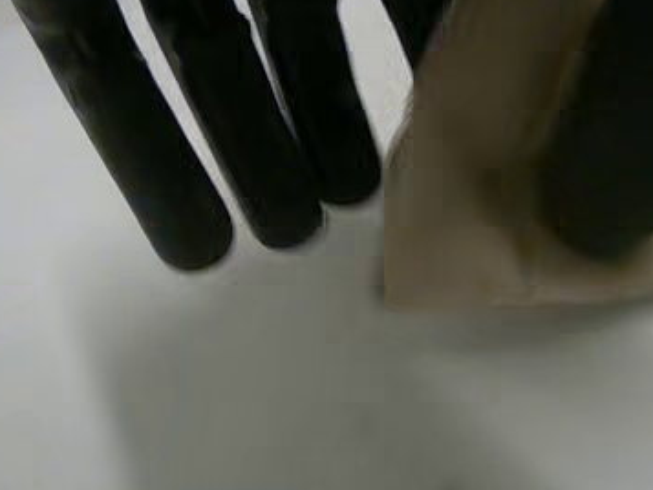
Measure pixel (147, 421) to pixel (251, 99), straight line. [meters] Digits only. 0.073
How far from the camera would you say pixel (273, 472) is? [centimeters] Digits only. 13.3
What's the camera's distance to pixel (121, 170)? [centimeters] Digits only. 11.9
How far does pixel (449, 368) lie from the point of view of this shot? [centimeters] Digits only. 13.7
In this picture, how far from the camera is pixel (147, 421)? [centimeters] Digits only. 15.4
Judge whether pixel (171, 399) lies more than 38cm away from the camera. no
